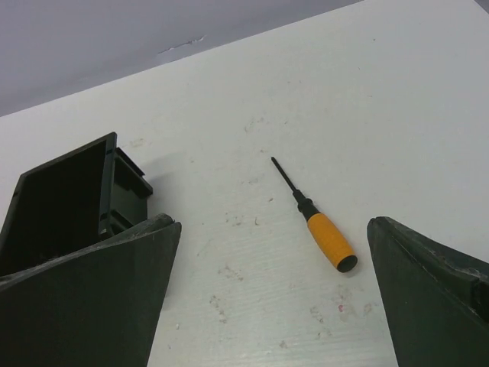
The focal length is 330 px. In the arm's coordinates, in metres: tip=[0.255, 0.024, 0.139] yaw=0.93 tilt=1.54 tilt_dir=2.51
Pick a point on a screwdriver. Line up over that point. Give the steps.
Screwdriver: at (328, 237)
Spot straight below the gripper: (327, 315)
Error right in the picture ≈ 0.010 m
Error up in the picture ≈ 0.056 m
Picture right, in the arm's axes = (cos(yaw), sin(yaw)) = (cos(0.93), sin(0.93)) = (0.598, 0.802)
Picture up, in the arm's axes = (-sin(yaw), cos(yaw)) = (-0.802, 0.598)
Move = error right × picture right + error up × picture up = 0.010 × (0.598, 0.802) + 0.056 × (-0.802, 0.598) = (-0.039, 0.042) m
Goal = tip + move = (0.255, 0.024) + (-0.039, 0.042) = (0.216, 0.066) m
Distance to move = √((-0.039)² + 0.042²) = 0.057 m
Lined up before moving (within 0.02 m)? 0.057 ≥ 0.02, so no
